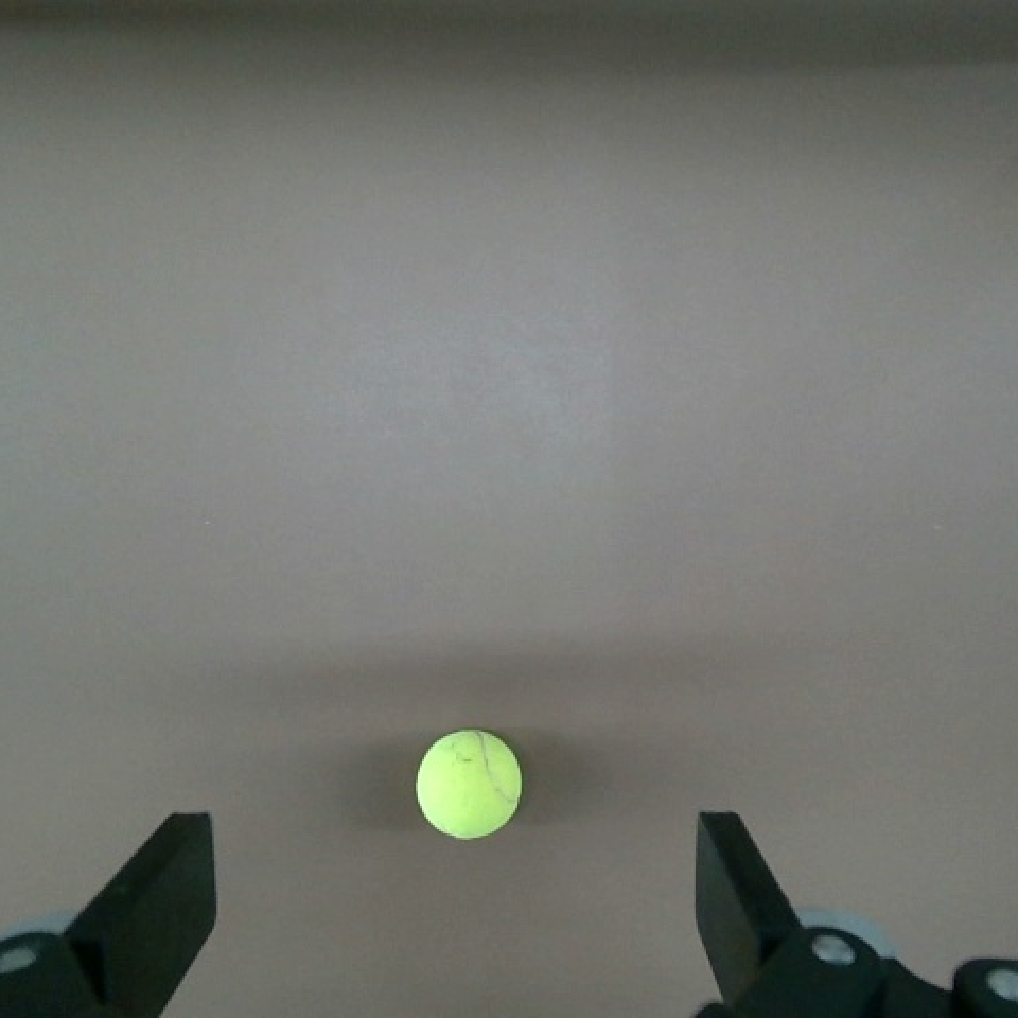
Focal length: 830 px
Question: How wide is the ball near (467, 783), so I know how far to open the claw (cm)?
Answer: Approx. 6.6 cm.

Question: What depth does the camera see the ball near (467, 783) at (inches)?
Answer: Approx. 19.5 in.

